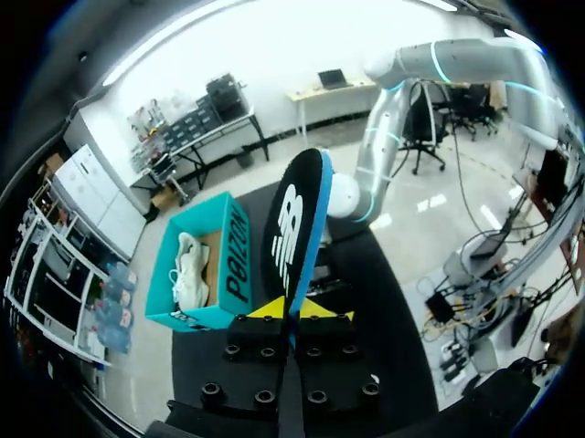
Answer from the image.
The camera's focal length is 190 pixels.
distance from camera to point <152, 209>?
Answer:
Approx. 277.4 centimeters.
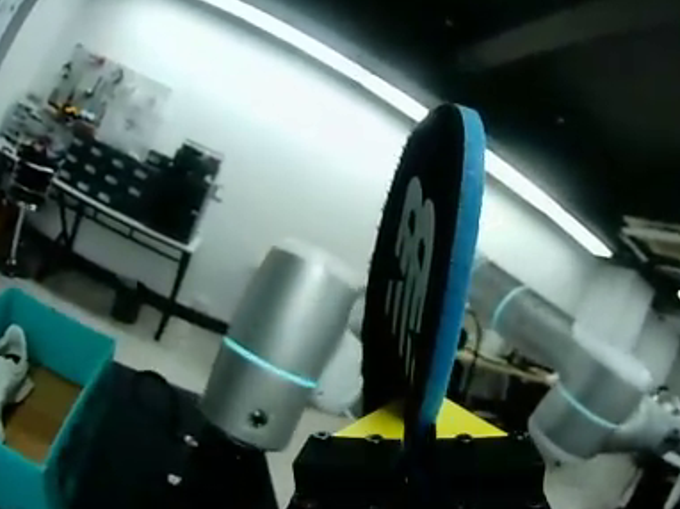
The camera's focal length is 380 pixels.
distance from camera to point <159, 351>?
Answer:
Approx. 242.2 centimeters.
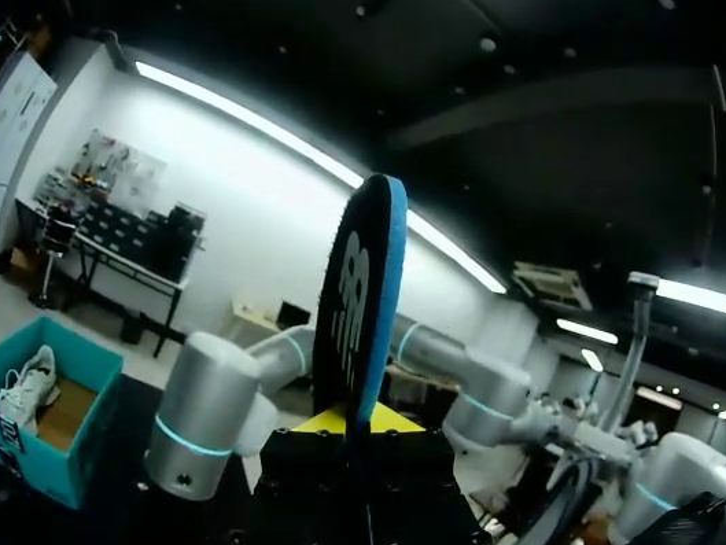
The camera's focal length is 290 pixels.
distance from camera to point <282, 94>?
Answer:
Approx. 255.2 centimeters.
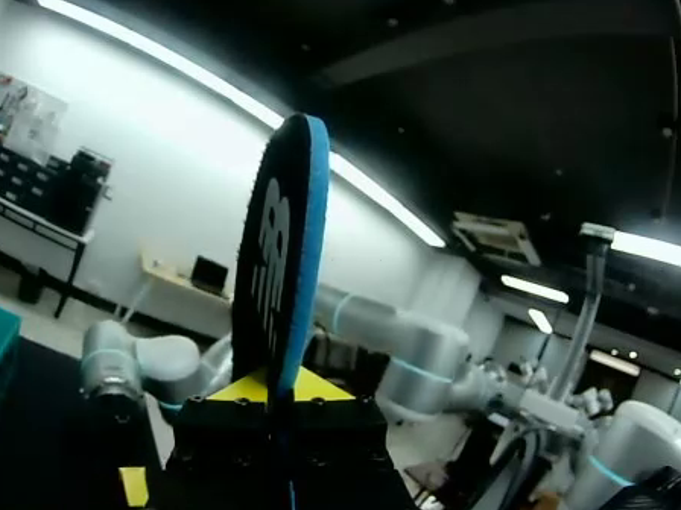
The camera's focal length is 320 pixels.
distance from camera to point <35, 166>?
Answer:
Approx. 159.8 centimeters.
